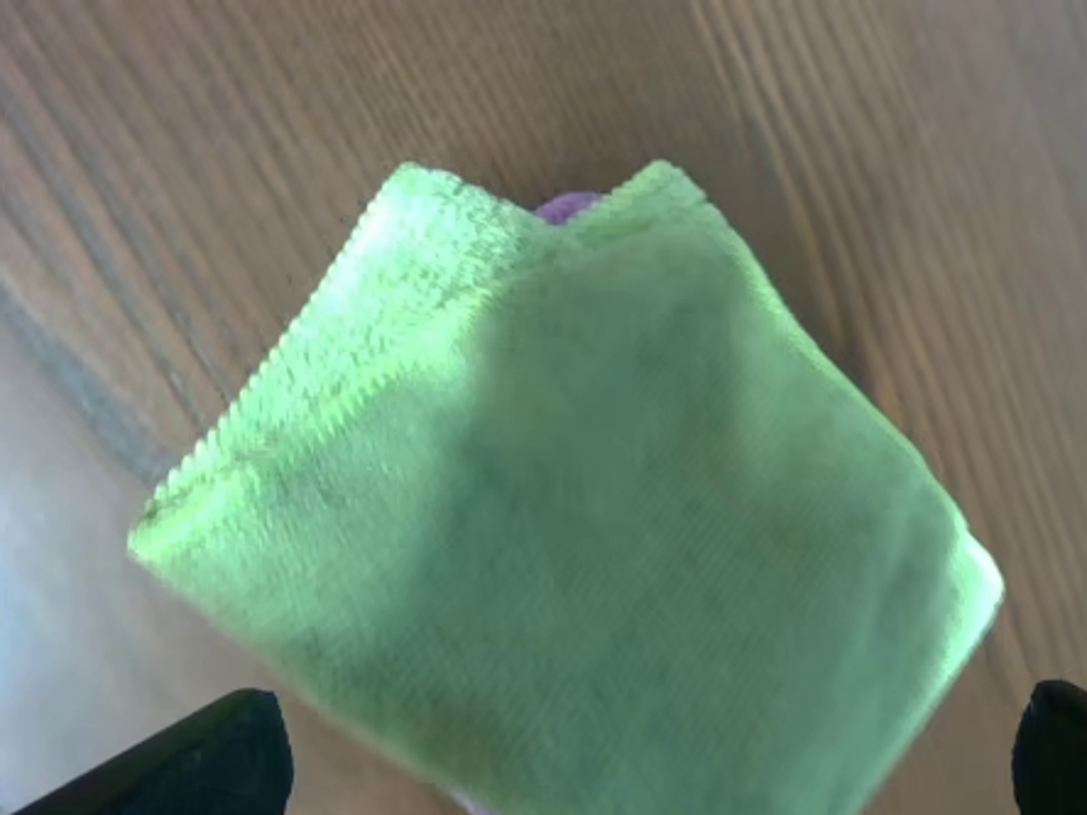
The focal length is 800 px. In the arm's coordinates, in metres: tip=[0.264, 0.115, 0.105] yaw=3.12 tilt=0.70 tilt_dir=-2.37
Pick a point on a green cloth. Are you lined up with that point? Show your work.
Green cloth: at (552, 515)
Spot straight below the gripper: (495, 646)
Error right in the image ≈ 0.012 m
Error up in the image ≈ 0.021 m
Image right, in the arm's axes = (cos(yaw), sin(yaw)) = (cos(3.12), sin(3.12)) = (-1.000, 0.022)
Image up, in the arm's axes = (-sin(yaw), cos(yaw)) = (-0.022, -1.000)
Move = error right × image right + error up × image up = 0.012 × (-1.000, 0.022) + 0.021 × (-0.022, -1.000) = (-0.012, -0.021) m
Goal = tip + move = (0.264, 0.115) + (-0.012, -0.021) = (0.252, 0.094) m
Distance to move = √((-0.012)² + (-0.021)²) = 0.024 m
Lined up (within 0.02 m)? 0.024 ≥ 0.02, so no
